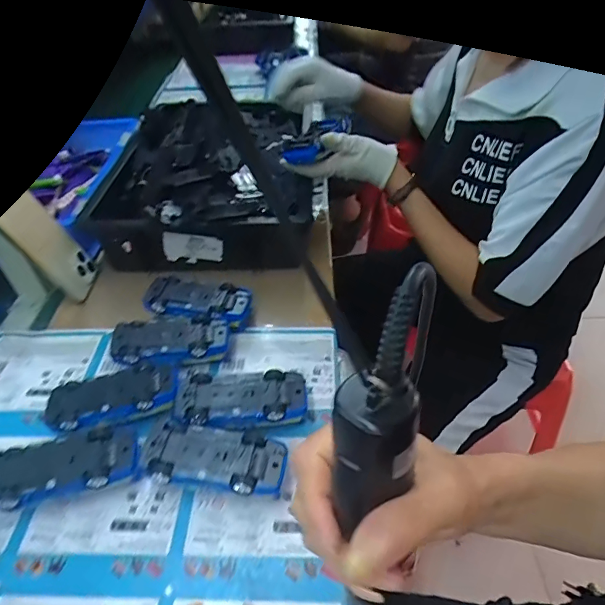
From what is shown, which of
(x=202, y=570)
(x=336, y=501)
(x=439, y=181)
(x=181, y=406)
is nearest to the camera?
(x=336, y=501)

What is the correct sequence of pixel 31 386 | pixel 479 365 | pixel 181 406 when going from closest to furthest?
pixel 181 406 < pixel 31 386 < pixel 479 365

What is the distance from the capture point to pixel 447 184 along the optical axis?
599 millimetres

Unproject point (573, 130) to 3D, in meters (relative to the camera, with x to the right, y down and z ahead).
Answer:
(0.247, -0.157, 0.406)

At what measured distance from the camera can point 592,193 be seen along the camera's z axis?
0.429 meters

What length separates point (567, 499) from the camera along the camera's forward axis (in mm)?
309

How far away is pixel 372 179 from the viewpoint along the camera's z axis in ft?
2.139

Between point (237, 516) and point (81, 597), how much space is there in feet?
0.447

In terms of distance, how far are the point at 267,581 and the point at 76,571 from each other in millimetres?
163

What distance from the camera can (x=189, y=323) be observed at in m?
0.526

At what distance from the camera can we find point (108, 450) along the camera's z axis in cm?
41.3

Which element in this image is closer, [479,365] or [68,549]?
[68,549]

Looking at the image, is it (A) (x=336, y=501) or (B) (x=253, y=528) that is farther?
(B) (x=253, y=528)

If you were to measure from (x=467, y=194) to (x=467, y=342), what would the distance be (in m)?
0.259

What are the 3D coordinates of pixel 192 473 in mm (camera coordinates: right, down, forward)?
(-96, 149, 389)

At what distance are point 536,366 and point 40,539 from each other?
0.715 metres

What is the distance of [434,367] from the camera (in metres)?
0.781

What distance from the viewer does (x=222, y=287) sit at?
56.6cm

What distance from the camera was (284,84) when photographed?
0.769 meters

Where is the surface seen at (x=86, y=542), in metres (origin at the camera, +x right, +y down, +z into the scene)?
(-0.189, 0.210, 0.391)

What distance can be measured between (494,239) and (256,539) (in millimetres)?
420

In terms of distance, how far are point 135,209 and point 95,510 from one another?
40.1cm

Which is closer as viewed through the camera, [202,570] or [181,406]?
[202,570]
